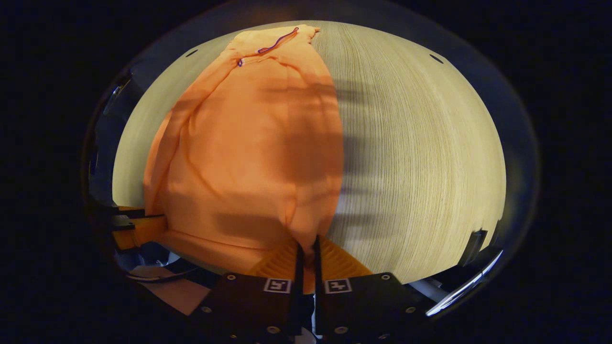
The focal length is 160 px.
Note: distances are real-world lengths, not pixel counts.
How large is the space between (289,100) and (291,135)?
49mm

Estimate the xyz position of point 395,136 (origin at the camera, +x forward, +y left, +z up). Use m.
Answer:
(0.142, -0.096, 0.049)

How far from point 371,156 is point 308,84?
0.11 metres

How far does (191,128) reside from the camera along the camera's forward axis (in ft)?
0.50

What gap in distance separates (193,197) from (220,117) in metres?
0.11

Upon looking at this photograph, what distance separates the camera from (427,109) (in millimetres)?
142

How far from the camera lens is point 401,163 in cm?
13.8

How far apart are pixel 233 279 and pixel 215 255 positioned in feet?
0.35

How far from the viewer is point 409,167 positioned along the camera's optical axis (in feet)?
0.45

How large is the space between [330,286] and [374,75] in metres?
0.26

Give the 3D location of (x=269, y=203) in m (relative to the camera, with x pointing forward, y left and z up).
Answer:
(0.137, 0.035, -0.030)

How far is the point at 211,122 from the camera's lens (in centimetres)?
15.0

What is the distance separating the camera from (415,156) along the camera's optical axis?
0.450ft

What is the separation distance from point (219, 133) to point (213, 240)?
14.1 centimetres

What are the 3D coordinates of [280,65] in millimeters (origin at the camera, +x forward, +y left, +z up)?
(154, 36, 171)

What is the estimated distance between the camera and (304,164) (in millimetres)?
136

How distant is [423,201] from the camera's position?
131mm

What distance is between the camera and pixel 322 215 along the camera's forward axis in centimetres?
13.4
